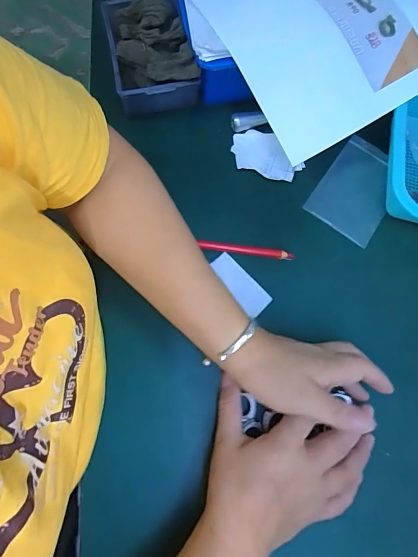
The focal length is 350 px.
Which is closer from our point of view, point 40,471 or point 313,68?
point 40,471

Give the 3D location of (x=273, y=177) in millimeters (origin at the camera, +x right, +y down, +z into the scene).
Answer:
(74, -122, 392)

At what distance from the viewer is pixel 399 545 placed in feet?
1.167

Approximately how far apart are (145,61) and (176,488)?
0.433 meters

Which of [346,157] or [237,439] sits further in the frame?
[346,157]

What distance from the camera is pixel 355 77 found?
1.072 feet

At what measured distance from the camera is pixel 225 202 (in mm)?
391

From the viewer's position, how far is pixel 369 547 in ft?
1.160

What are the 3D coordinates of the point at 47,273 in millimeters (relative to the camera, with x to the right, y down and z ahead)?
(-95, -7, 208)

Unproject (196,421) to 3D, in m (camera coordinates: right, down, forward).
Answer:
(-0.012, 0.124, 0.366)

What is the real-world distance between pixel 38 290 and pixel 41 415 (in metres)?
0.080

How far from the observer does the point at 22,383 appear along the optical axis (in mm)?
217

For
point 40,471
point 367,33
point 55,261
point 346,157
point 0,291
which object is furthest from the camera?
point 346,157

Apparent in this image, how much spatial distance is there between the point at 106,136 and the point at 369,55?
0.926 ft

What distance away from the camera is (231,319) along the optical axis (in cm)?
29.3

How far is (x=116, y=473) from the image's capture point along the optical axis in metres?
0.361

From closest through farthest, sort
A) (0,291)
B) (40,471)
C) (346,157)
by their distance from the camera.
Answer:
(0,291) → (40,471) → (346,157)

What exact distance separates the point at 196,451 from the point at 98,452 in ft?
0.292

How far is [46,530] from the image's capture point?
0.241m

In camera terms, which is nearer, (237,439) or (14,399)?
(14,399)

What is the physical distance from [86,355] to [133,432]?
0.432 ft

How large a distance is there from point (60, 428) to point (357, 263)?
318 millimetres

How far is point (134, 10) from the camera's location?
0.358m
